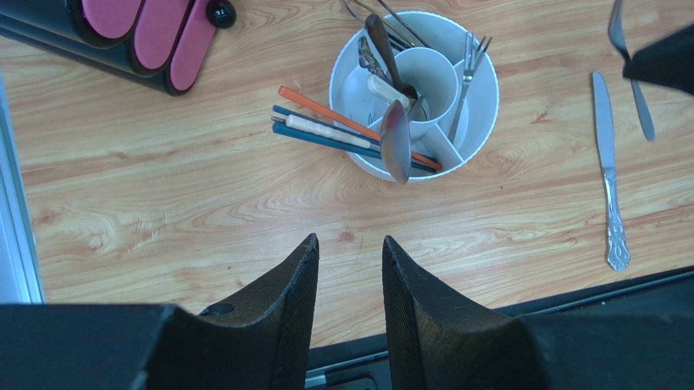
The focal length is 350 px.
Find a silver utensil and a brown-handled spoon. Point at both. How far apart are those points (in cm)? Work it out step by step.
Silver utensil: pixel (618, 252), depth ≈ 40.3 cm
Brown-handled spoon: pixel (374, 27), depth ≈ 22.5 cm
Gap across the image ≈ 34.0 cm
Depth gap = 40.3 - 22.5 = 17.8 cm
Total distance = √(gap across the image² + depth gap²) = √(34.0² + 17.8²) = 38.4 cm
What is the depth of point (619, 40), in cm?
41.0
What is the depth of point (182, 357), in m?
0.034
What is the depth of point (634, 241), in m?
0.406
